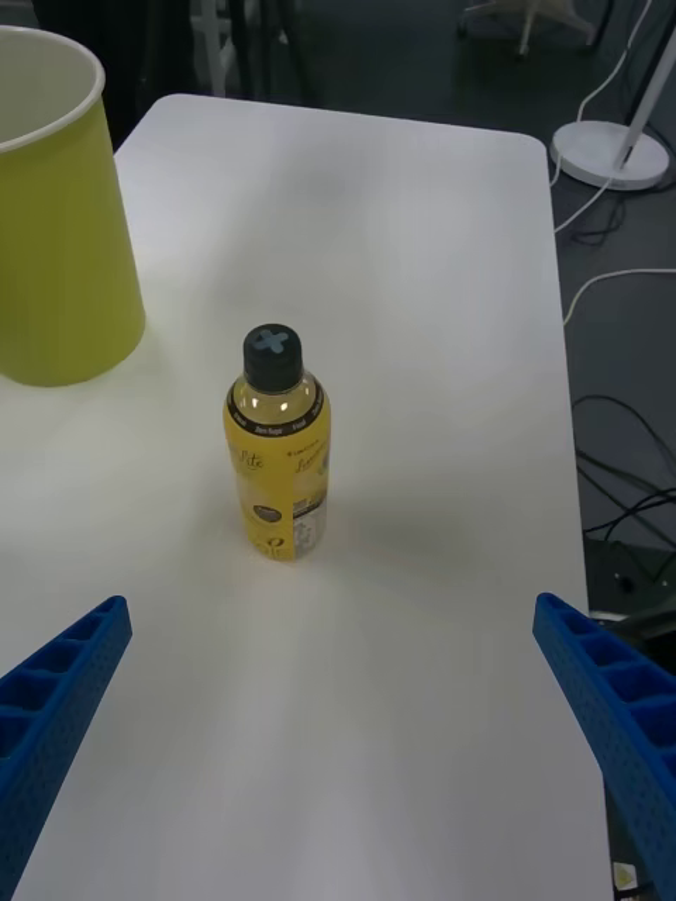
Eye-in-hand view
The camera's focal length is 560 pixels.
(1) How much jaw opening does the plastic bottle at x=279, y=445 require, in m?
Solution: 0.060 m
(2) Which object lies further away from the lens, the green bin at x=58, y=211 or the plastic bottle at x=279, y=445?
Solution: The green bin
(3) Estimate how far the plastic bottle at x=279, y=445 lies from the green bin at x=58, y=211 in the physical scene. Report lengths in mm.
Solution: 256 mm
